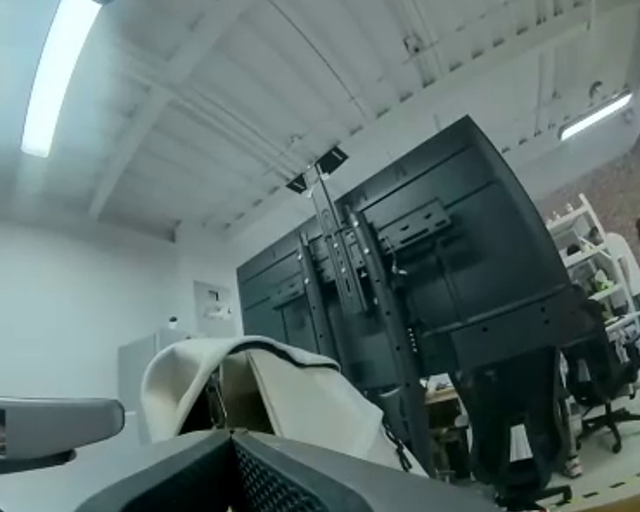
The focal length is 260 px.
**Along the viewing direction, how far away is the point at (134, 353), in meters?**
Maybe 1.455 m.

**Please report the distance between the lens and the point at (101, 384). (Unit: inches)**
Close to 52.6 in.

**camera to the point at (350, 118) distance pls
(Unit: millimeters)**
Somewhere near 2408 mm.

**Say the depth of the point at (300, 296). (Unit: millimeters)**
I'd say 961 mm.

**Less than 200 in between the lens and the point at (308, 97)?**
yes

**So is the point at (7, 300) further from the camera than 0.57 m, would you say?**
yes

